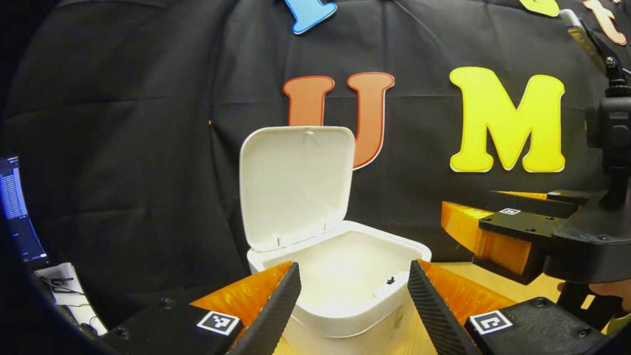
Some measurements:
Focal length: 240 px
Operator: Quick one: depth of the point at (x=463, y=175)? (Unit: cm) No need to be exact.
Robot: It's 48 cm away.
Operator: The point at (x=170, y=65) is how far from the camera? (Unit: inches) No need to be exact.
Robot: 20 in from the camera.
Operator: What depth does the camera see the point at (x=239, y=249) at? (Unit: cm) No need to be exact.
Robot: It's about 77 cm away.
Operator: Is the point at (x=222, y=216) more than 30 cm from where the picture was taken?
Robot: yes
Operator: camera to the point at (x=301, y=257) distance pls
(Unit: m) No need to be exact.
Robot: I'd estimate 0.33 m.
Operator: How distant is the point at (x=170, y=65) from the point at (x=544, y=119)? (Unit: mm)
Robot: My estimate is 1020 mm.
